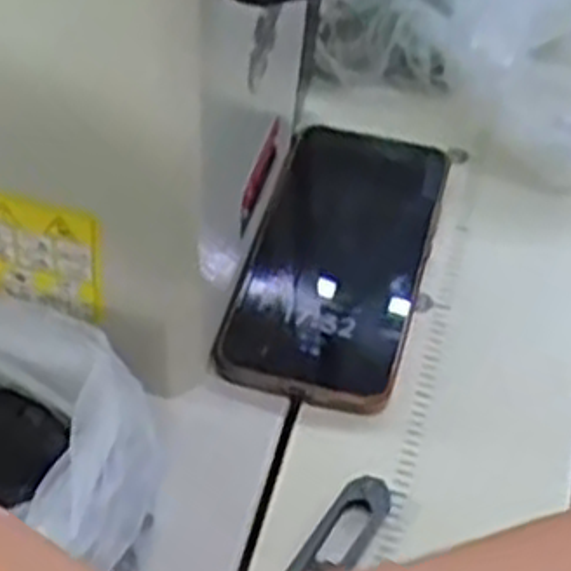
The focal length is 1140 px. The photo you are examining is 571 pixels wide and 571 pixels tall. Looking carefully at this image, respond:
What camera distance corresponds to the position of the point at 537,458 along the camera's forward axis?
1.434 ft

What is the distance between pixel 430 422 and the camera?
1.535ft

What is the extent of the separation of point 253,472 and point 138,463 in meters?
0.07

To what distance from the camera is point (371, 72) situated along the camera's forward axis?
60.4 cm

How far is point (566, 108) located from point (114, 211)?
254mm

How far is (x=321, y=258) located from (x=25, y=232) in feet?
0.74

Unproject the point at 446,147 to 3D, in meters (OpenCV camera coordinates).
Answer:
(0.080, -0.069, 0.577)

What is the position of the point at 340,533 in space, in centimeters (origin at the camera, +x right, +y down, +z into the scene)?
(2.1, 9.5, 43.3)

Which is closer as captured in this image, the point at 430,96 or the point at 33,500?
the point at 33,500

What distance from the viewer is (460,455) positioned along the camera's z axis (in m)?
0.45

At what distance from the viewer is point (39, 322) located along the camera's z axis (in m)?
0.42

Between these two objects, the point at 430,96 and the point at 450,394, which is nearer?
the point at 450,394

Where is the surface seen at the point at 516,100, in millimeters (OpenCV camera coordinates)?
(106, -85, 533)

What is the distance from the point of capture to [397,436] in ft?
1.53

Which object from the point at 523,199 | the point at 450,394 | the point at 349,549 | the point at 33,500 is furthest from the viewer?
the point at 523,199

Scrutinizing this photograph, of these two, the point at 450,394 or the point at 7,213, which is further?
the point at 450,394

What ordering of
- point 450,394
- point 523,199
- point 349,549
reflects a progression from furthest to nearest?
1. point 523,199
2. point 450,394
3. point 349,549

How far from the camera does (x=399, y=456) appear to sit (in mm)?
460

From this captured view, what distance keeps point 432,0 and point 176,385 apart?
0.24 m

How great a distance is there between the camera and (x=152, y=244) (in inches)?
16.21

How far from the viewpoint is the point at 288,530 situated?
17.82 inches

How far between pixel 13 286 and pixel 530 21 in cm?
27.5

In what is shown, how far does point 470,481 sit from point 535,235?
0.461 ft
